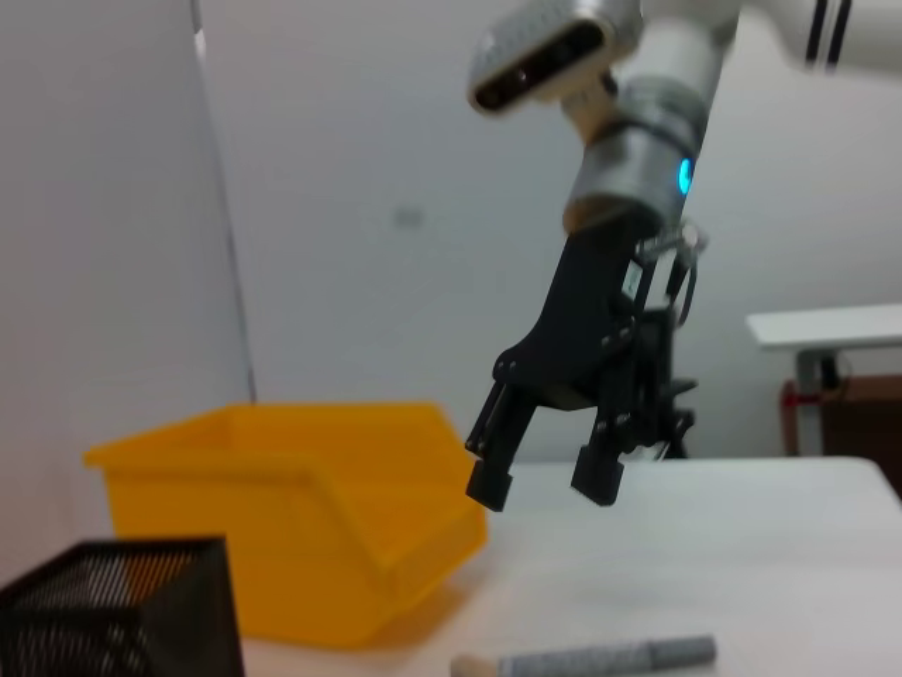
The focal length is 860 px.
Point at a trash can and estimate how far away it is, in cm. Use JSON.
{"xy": [283, 494], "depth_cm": 47.7}
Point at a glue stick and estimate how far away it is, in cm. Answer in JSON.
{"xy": [606, 657], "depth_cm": 43.3}
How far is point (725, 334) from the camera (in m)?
2.634
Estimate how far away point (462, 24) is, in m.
0.820
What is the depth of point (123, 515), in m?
0.544
